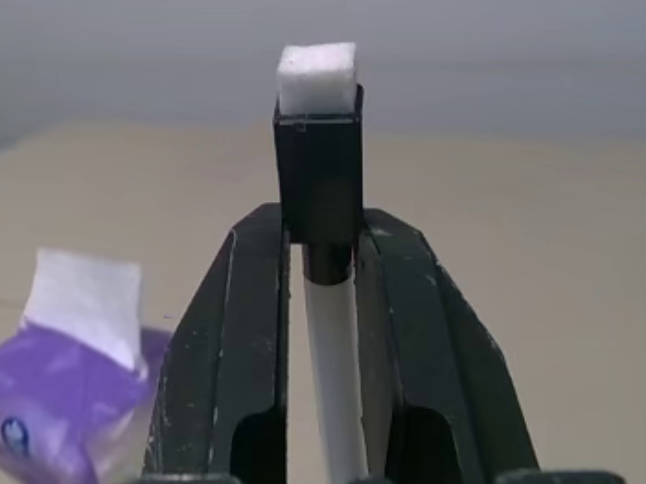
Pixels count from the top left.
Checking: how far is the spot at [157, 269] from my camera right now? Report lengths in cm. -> 64.8
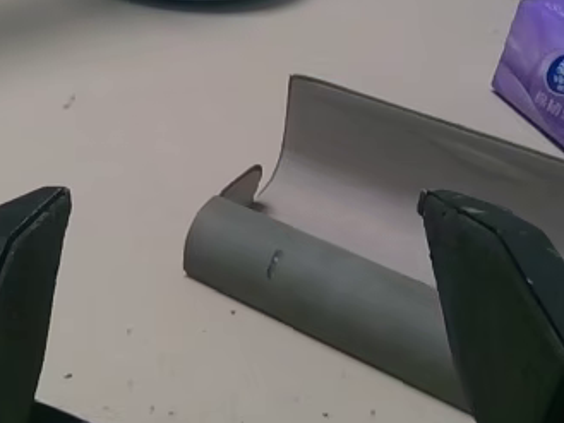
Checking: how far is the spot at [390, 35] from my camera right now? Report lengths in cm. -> 46.6
